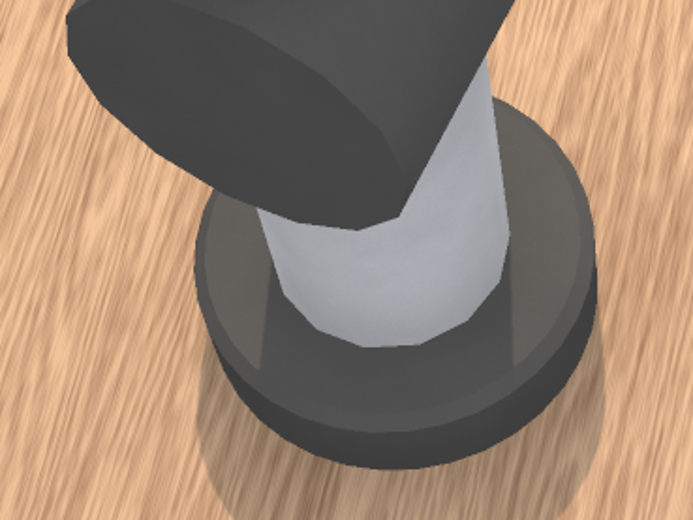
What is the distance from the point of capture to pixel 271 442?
716mm

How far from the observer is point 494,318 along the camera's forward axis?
2.254ft

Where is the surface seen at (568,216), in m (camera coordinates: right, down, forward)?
(0.064, -0.012, 0.699)

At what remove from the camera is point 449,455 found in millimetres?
696

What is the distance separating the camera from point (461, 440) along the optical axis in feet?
2.265

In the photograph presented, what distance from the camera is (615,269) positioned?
0.729 m

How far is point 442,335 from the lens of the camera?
2.252 ft

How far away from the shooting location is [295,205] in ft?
1.922

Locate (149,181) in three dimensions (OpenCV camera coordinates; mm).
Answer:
(-62, -25, 764)

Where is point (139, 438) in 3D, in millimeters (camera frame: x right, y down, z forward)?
(-62, 53, 722)

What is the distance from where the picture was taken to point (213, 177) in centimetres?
59.4

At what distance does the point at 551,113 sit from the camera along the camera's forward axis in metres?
0.757
